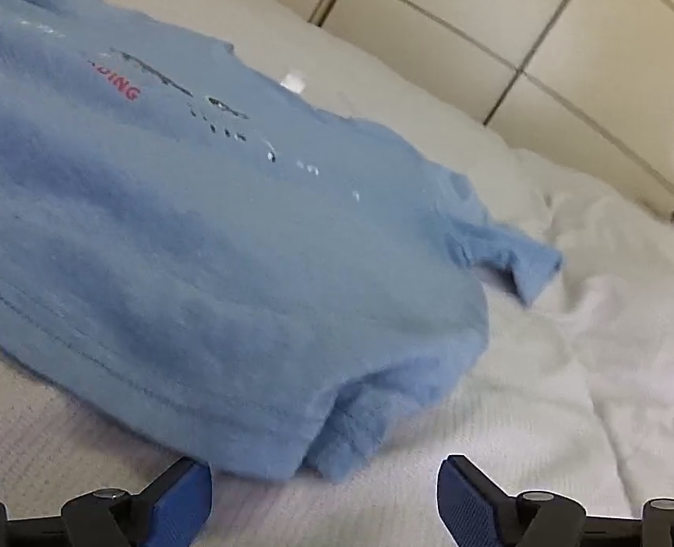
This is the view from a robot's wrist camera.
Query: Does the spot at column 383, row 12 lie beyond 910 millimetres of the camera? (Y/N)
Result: Y
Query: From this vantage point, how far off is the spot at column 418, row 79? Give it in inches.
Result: about 86.1 inches
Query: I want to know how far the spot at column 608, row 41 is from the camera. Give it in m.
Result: about 1.956 metres
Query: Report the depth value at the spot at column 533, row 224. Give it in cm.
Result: about 58.2 centimetres
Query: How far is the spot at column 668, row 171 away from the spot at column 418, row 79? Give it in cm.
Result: about 106.9 centimetres
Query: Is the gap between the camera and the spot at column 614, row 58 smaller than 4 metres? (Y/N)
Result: Y
